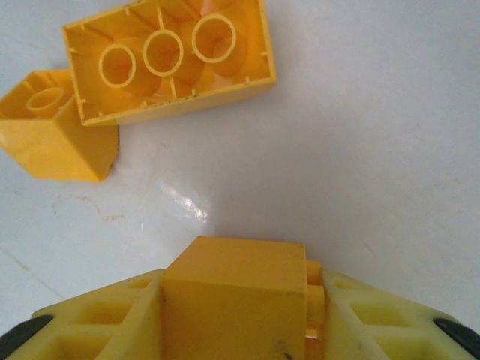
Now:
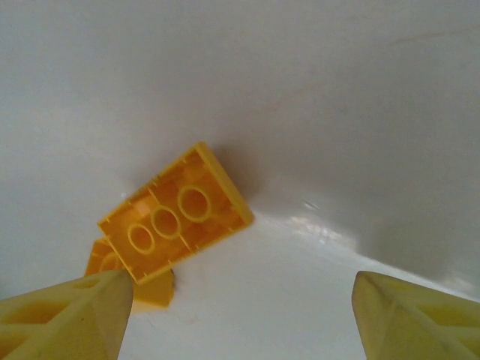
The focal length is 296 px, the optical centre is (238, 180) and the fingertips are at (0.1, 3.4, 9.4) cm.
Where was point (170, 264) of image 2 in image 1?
[145, 107]
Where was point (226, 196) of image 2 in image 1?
[263, 36]
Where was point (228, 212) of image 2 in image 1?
[252, 61]
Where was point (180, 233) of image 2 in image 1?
[174, 73]
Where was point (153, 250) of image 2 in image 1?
[126, 85]
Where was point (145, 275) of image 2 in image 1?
[99, 116]
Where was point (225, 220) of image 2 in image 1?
[244, 69]
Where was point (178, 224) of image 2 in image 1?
[179, 59]
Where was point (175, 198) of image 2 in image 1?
[193, 25]
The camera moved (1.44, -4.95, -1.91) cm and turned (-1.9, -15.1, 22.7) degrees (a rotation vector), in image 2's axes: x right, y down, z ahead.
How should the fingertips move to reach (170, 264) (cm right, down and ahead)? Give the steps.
In image 1: (145, 107)
Lens distortion: small
With the camera's turn undone = (145, 107) rotated by (1.9, 15.1, -22.7) degrees = (202, 126)
Parallax in y = 126 - 264 = -138 px
Pixels from centre = 126 - 180 = -54 px
Depth = (focal length × move down - pixels from centre × move ahead) / parallax = (296 × (-4.95) - (-54) × (-1.91)) / (-138) = (-1465.2 - 103.14) / (-138) = -1568.34 / (-138) = 11.4 cm
Right of the camera = (x - centre x) × depth / focal length = (170 - 238) × 11.4 / 296 = -2.6 cm
Down from the camera = (y - centre y) × depth / focal length = (264 - 180) × 11.4 / 296 = 3.2 cm
Offset = (right, down, depth) - fingertips = (-2.6, 3.2, 11.4) - (0.1, 3.4, 9.4) = (-2.7, -0.2, 2.0) cm
Between the fingers? no
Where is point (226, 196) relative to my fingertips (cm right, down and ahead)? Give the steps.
In image 1: (263, 36)
Lens distortion: small
With the camera's turn undone = (263, 36) rotated by (1.9, 15.1, -22.7) degrees = (280, 5)
Parallax in y = 5 - 196 = -191 px
Pixels from centre = 5 - 180 = -175 px
Depth = (focal length × move down - pixels from centre × move ahead) / parallax = (296 × (-4.95) - (-175) × (-1.91)) / (-191) = (-1465.2 - 334.25) / (-191) = -1799.45 / (-191) = 9.4 cm
Right of the camera = (x - centre x) × depth / focal length = (226 - 238) × 9.4 / 296 = -0.4 cm
Down from the camera = (y - centre y) × depth / focal length = (196 - 180) × 9.4 / 296 = 0.5 cm
Offset = (right, down, depth) - fingertips = (-0.4, 0.5, 9.4) - (0.1, 3.4, 9.4) = (-0.5, -2.9, 0.0) cm
Between the fingers? no
